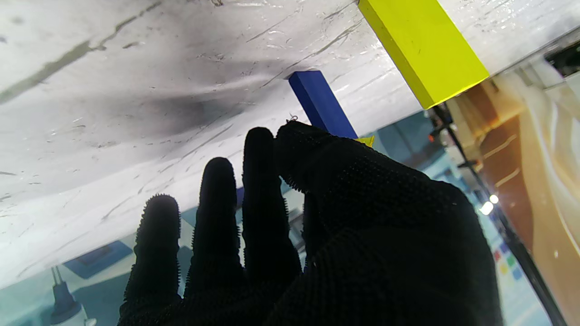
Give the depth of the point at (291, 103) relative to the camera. 14.1 cm.
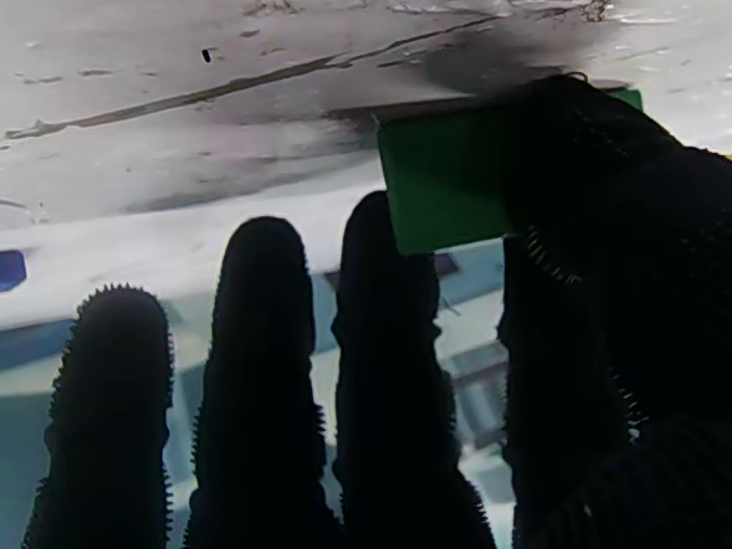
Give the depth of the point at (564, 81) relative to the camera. 8.9 cm.
